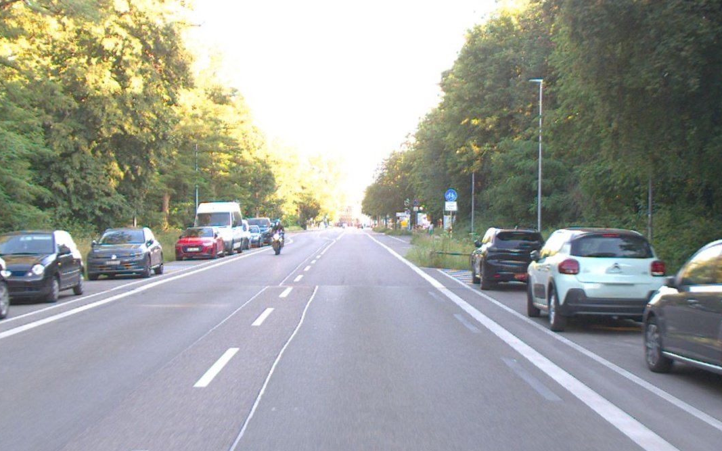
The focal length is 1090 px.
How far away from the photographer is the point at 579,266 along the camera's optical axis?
15681 mm

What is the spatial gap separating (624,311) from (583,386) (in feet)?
17.9

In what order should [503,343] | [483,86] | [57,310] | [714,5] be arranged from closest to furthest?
[503,343] → [57,310] → [714,5] → [483,86]

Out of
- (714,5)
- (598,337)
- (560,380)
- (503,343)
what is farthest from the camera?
(714,5)

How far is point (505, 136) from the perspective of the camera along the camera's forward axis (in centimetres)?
6695

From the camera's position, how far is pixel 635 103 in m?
26.3

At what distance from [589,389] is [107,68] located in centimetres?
4681

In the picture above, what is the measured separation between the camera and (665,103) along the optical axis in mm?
25614

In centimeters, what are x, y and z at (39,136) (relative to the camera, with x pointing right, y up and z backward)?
(-1338, 351, -4569)

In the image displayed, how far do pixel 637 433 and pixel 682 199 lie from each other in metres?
31.4

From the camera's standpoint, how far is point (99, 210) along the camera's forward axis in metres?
55.6

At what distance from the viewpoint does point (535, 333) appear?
15552 millimetres

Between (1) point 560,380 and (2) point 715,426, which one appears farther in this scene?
(1) point 560,380

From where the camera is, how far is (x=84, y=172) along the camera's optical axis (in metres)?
54.7

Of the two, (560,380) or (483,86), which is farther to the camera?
(483,86)

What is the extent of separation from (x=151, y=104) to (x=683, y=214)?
2965cm

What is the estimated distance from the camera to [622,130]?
26.1m

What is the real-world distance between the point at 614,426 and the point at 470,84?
65366 millimetres

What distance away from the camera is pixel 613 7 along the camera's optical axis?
24.0m

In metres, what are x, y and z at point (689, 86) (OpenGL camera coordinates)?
(7.23, 2.93, -23.89)

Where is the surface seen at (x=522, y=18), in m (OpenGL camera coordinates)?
(9.86, 12.03, -66.23)

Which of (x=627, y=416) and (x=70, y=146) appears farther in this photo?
(x=70, y=146)

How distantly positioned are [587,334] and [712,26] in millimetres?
9668
